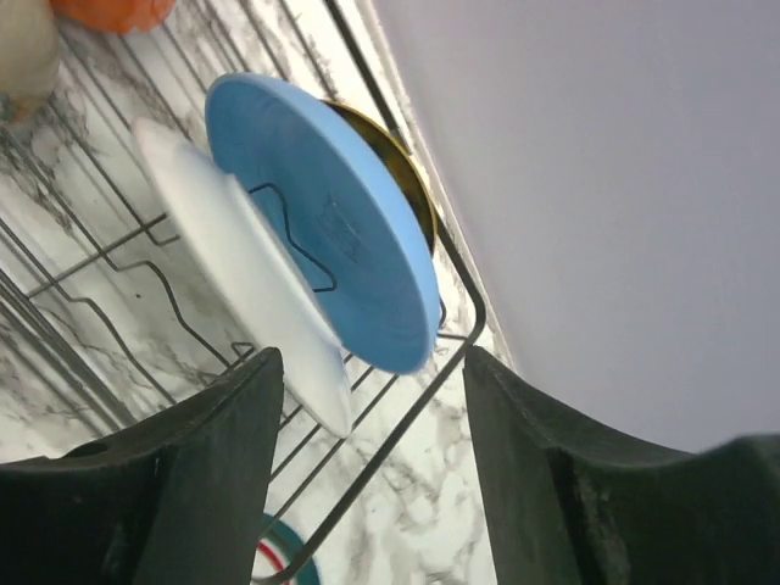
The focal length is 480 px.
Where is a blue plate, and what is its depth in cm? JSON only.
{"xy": [274, 134], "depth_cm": 25.0}
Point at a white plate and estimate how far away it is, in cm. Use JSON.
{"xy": [234, 243], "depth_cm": 19.4}
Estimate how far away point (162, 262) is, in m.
0.328
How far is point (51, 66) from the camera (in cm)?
25.1
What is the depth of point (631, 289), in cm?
46.1
